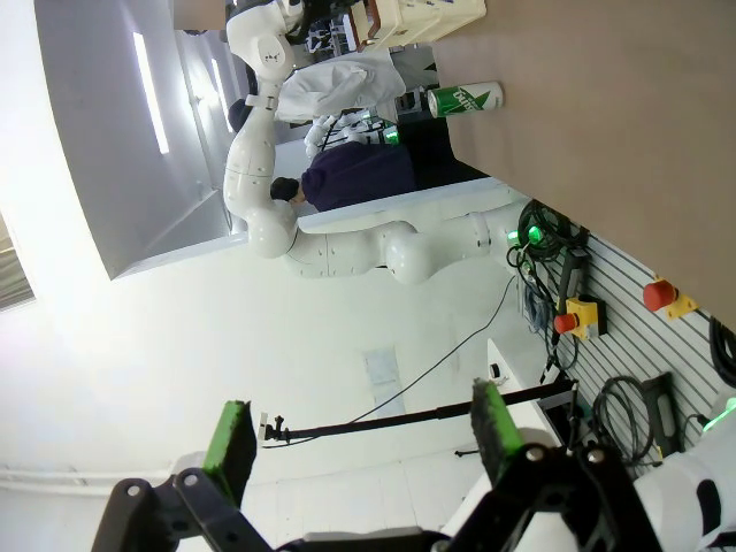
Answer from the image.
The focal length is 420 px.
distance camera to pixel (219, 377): 226.2 cm
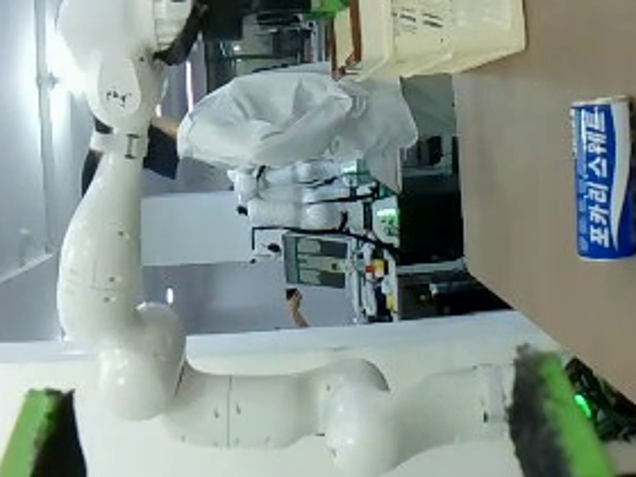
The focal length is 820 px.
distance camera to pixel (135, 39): 94.1 cm
